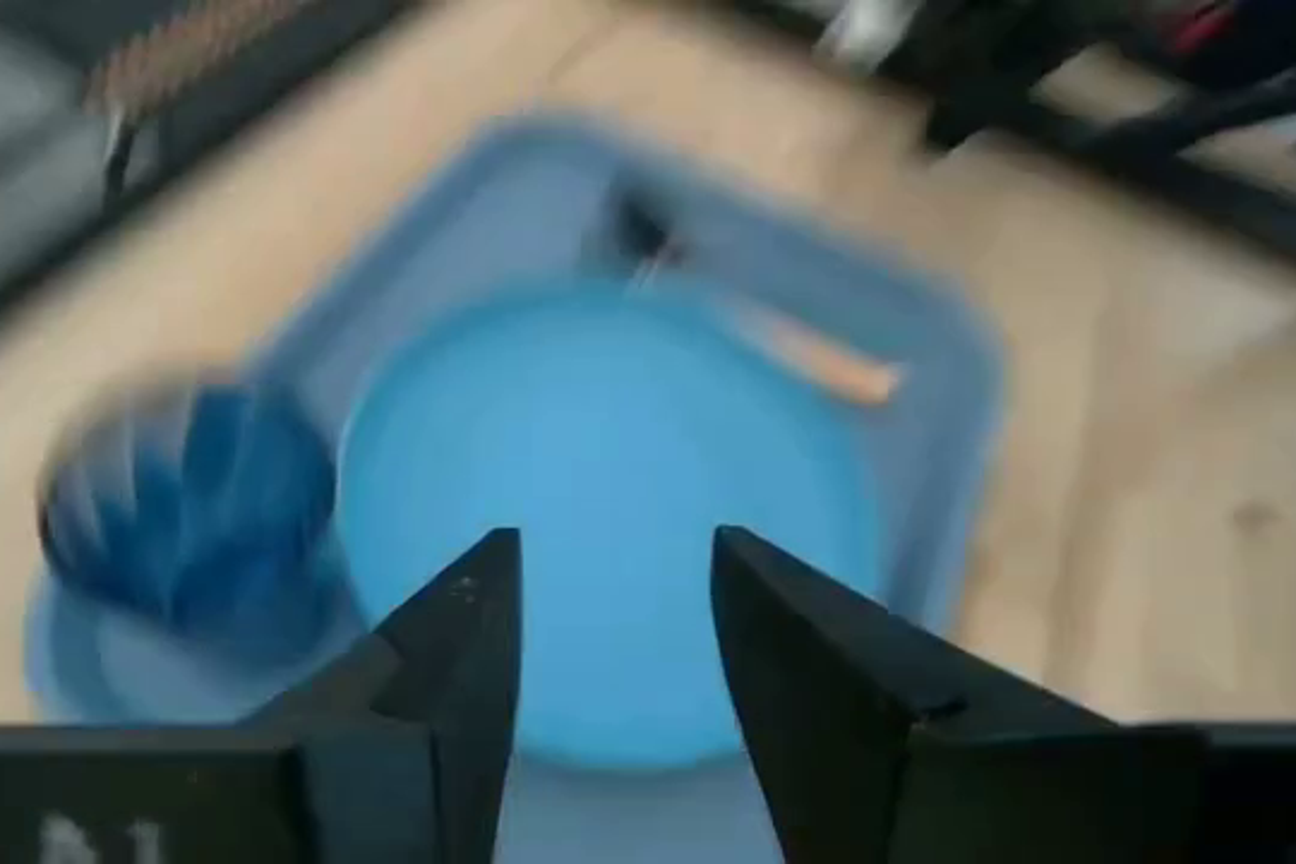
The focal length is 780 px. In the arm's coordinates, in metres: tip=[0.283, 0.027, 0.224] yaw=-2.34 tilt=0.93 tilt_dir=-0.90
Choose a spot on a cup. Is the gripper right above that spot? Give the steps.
Cup: at (202, 502)
Spot straight below the gripper: (478, 804)
Gap right in the picture ≈ -0.099 m
Gap up in the picture ≈ 0.072 m
Picture right, in the arm's axes = (cos(yaw), sin(yaw)) = (cos(-2.34), sin(-2.34)) = (-0.696, -0.718)
Picture up, in the arm's axes = (-sin(yaw), cos(yaw)) = (0.718, -0.696)
Move = gap right * picture right + gap up * picture up = -0.099 * (-0.696, -0.718) + 0.072 * (0.718, -0.696) = (0.121, 0.021) m
Target = tip + move = (0.283, 0.027) + (0.121, 0.021) = (0.404, 0.048) m
Distance to move = sqrt(0.121^2 + 0.021^2) = 0.123 m
Lined up (within 0.02 m)? 0.123 >= 0.02, so no
